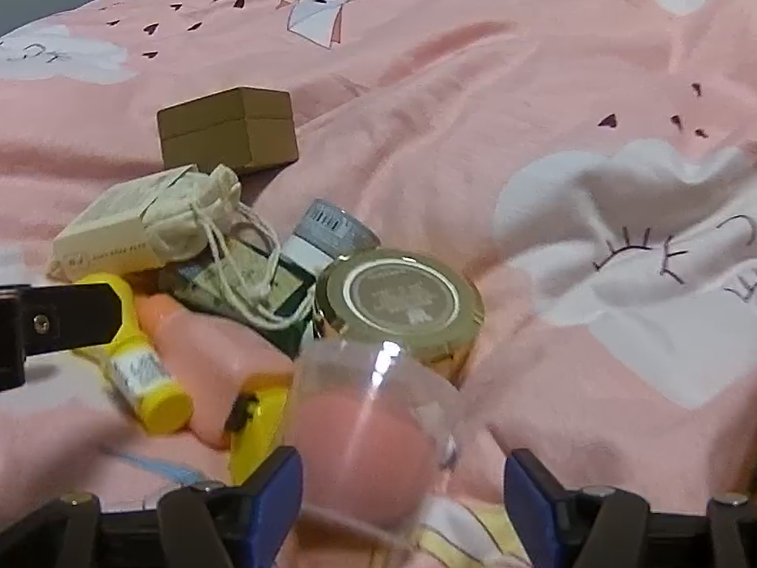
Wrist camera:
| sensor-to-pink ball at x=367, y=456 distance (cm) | 19.7 |
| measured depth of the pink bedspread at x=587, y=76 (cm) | 32.6 |
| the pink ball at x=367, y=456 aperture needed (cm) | 5.4 |
